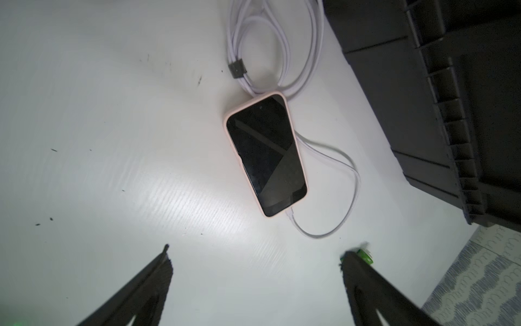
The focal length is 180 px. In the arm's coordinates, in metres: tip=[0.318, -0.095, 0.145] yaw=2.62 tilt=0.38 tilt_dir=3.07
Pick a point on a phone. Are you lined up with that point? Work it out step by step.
Phone: pixel (257, 125)
Where the gripper would land: (219, 169)
Error right in the picture ≈ 0.045 m
Error up in the picture ≈ 0.049 m
Picture right, in the arm's axes = (cos(yaw), sin(yaw)) = (cos(2.62), sin(2.62)) = (-0.867, 0.498)
Picture up, in the arm's axes = (-sin(yaw), cos(yaw)) = (-0.498, -0.867)
Move = error right · picture right + error up · picture up = 0.045 · (-0.867, 0.498) + 0.049 · (-0.498, -0.867) = (-0.063, -0.020) m
New position = tip + move = (0.318, -0.095) + (-0.063, -0.020) = (0.255, -0.115) m
Length of the move = √((-0.063)² + (-0.020)²) = 0.066 m
Lined up (within 0.02 m)? 0.066 ≥ 0.02, so no
